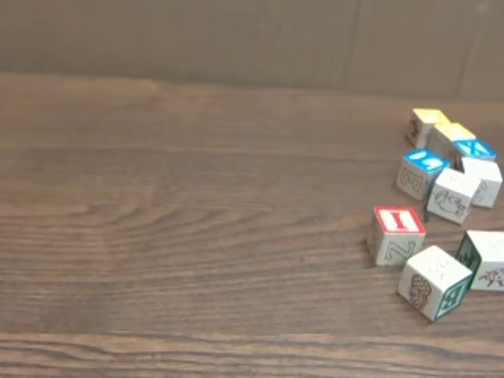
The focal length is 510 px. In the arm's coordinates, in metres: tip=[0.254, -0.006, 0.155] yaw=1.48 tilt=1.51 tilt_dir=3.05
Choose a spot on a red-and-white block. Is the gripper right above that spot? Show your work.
Red-and-white block: at (397, 235)
Where the gripper would land: below the image
Offset right in the image ~ 0.111 m
Offset up in the image ~ 0.209 m
Image right, in the arm's axes = (cos(yaw), sin(yaw)) = (cos(1.48), sin(1.48)) = (0.091, 0.996)
Image up, in the arm's axes = (-sin(yaw), cos(yaw)) = (-0.996, 0.091)
Move = offset right * image right + offset up * image up = 0.111 * (0.091, 0.996) + 0.209 * (-0.996, 0.091) = (-0.198, 0.130) m
Target = tip + move = (0.254, -0.006) + (-0.198, 0.130) = (0.056, 0.124) m
Distance to move = sqrt((-0.198)**2 + 0.130**2) = 0.237 m
Lined up (within 0.02 m)? 0.237 >= 0.02, so no
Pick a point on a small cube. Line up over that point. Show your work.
Small cube: at (435, 277)
Where the gripper would land: below the image
Offset right in the image ~ 0.125 m
Offset up in the image ~ 0.169 m
Image right, in the arm's axes = (cos(yaw), sin(yaw)) = (cos(1.48), sin(1.48)) = (0.091, 0.996)
Image up, in the arm's axes = (-sin(yaw), cos(yaw)) = (-0.996, 0.091)
Move = offset right * image right + offset up * image up = 0.125 * (0.091, 0.996) + 0.169 * (-0.996, 0.091) = (-0.157, 0.140) m
Target = tip + move = (0.254, -0.006) + (-0.157, 0.140) = (0.097, 0.134) m
Distance to move = sqrt((-0.157)**2 + 0.140**2) = 0.210 m
Lined up before the move (within 0.02 m)? 0.210 >= 0.02, so no
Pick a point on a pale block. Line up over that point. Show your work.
Pale block: at (449, 203)
Where the gripper would land: below the image
Offset right in the image ~ 0.171 m
Offset up in the image ~ 0.270 m
Image right, in the arm's axes = (cos(yaw), sin(yaw)) = (cos(1.48), sin(1.48)) = (0.091, 0.996)
Image up, in the arm's axes = (-sin(yaw), cos(yaw)) = (-0.996, 0.091)
Move = offset right * image right + offset up * image up = 0.171 * (0.091, 0.996) + 0.270 * (-0.996, 0.091) = (-0.253, 0.195) m
Target = tip + move = (0.254, -0.006) + (-0.253, 0.195) = (0.001, 0.189) m
Distance to move = sqrt((-0.253)**2 + 0.195**2) = 0.319 m
Lined up before the move (within 0.02 m)? 0.319 >= 0.02, so no
